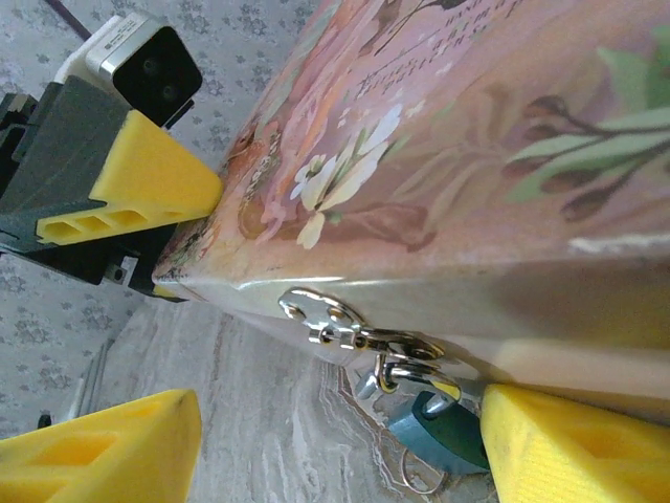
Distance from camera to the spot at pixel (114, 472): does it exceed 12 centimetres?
no

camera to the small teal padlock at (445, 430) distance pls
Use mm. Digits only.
105

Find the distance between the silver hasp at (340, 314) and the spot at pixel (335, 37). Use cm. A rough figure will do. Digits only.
11

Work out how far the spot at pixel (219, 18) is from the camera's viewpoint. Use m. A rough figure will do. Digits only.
0.61

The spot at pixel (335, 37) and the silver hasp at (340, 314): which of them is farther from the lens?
spot at pixel (335, 37)

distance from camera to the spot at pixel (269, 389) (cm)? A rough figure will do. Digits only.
22

